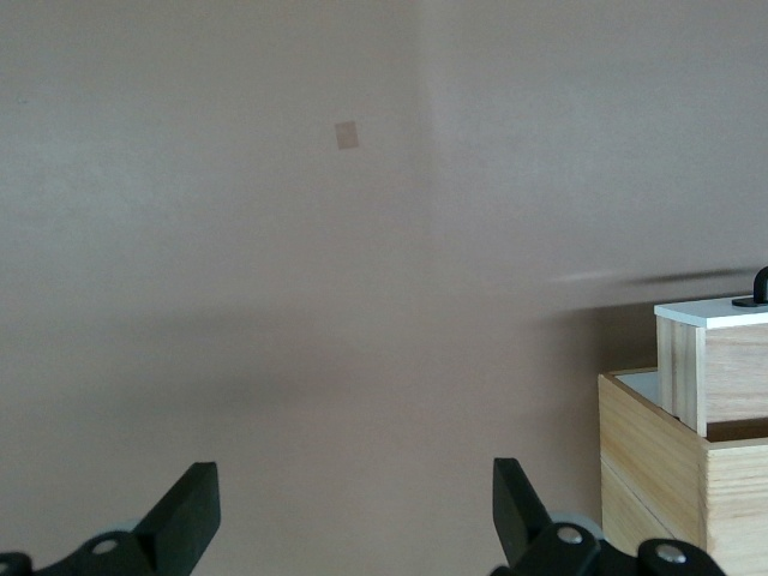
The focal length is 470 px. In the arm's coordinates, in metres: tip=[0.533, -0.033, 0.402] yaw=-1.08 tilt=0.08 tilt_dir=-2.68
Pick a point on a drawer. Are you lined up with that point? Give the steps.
Drawer: pixel (717, 366)
Where the gripper would land: (380, 289)
Offset right in the image ≈ 0.328 m
Offset up in the image ≈ -0.062 m
Image right, in the arm's axes = (cos(yaw), sin(yaw)) = (cos(-1.08), sin(-1.08)) = (0.471, -0.882)
Image up, in the arm's axes = (-sin(yaw), cos(yaw)) = (0.882, 0.471)
Move = offset right × image right + offset up × image up = 0.328 × (0.471, -0.882) + (-0.062) × (0.882, 0.471) = (0.100, -0.318) m
Target = tip + move = (0.533, -0.033) + (0.100, -0.318) = (0.633, -0.351) m
Distance to move = √(0.100² + (-0.318)²) = 0.333 m
Lined up (within 0.02 m)? 0.333 ≥ 0.02, so no
